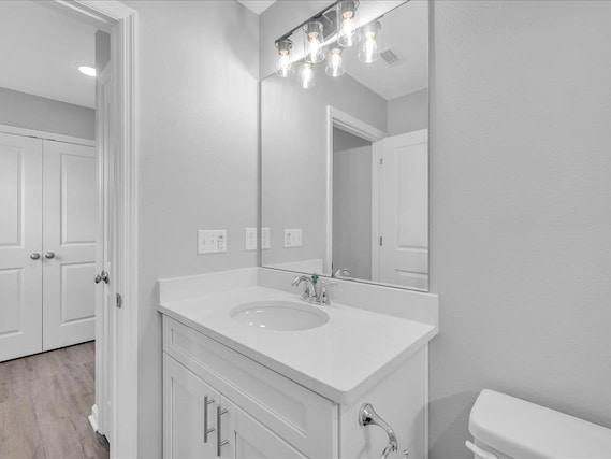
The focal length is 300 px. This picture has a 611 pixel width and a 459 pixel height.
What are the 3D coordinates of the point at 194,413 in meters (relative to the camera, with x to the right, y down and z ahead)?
(-0.41, 0.68, 1.07)

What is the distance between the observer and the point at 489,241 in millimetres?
963

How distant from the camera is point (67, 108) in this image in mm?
2868

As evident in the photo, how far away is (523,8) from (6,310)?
3940 millimetres

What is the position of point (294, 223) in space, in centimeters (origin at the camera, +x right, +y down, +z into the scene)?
(-6, -3, 158)

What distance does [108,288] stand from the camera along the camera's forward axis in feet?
4.32

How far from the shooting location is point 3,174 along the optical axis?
249cm

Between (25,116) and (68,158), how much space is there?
47 centimetres

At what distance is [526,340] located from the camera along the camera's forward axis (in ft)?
2.98

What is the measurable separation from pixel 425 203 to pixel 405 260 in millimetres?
230

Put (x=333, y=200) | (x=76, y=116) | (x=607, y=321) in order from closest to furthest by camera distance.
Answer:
(x=607, y=321) → (x=333, y=200) → (x=76, y=116)

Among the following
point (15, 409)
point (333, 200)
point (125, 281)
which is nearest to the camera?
point (125, 281)

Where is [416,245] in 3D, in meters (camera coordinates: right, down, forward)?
(0.41, 0.06, 1.13)

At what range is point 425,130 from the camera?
1.09 metres

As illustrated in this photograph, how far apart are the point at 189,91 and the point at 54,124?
243cm

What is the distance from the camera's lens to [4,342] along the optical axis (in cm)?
250

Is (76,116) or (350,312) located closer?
(350,312)

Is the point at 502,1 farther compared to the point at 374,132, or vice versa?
the point at 374,132

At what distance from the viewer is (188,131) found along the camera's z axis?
4.43 ft

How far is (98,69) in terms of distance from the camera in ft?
5.58

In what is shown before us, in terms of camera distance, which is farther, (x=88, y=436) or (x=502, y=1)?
(x=88, y=436)

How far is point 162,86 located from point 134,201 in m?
0.52

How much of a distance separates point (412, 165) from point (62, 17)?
228cm
